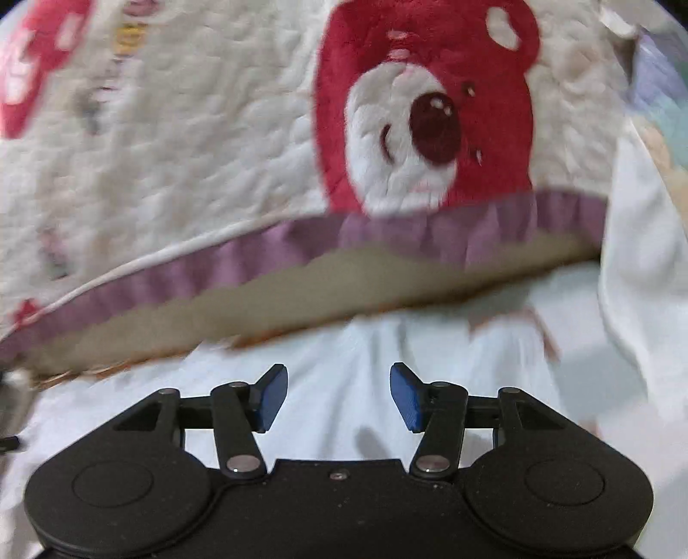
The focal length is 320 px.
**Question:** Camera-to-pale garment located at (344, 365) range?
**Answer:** Approx. 0.234 meters.

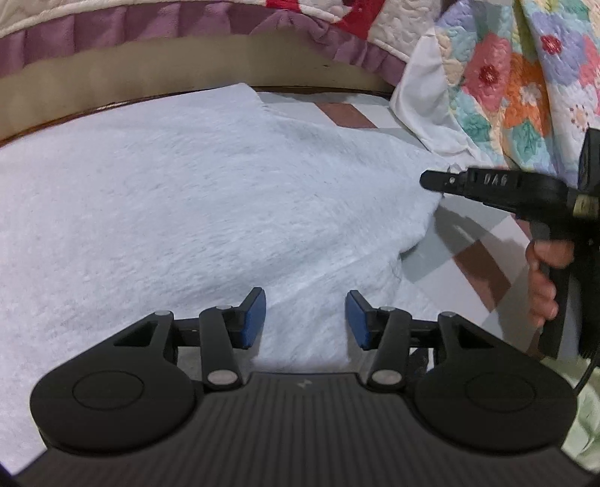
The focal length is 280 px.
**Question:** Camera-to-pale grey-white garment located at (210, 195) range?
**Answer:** Approx. 0.198 meters.

